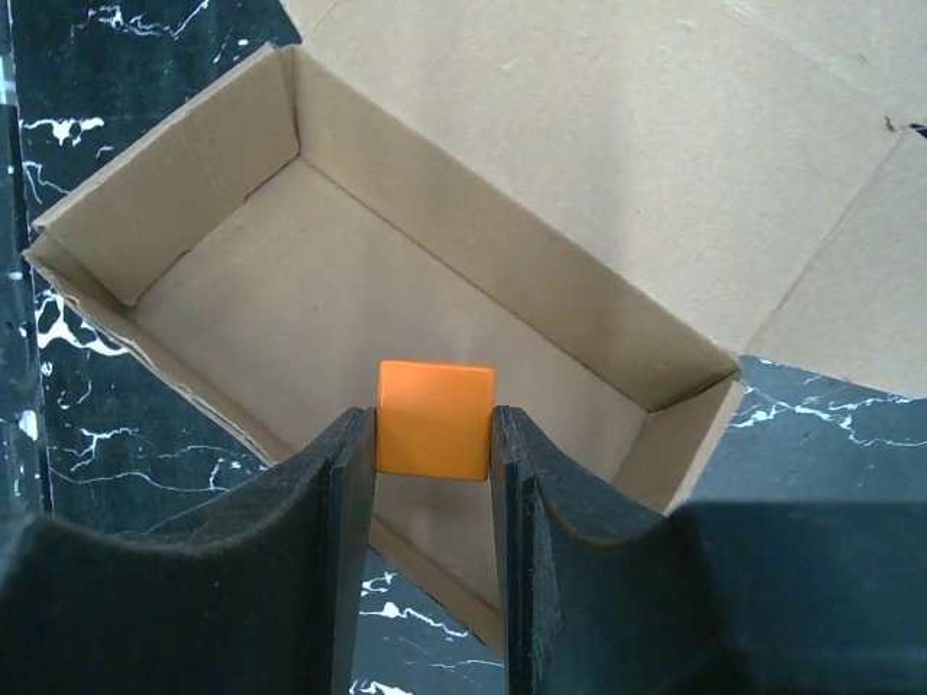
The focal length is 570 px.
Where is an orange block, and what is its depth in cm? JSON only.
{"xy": [432, 404], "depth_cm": 14.1}
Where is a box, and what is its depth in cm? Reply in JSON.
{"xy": [281, 242], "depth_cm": 23.3}
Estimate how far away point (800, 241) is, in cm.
17.8
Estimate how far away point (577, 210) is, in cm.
17.1
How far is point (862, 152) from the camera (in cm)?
18.6
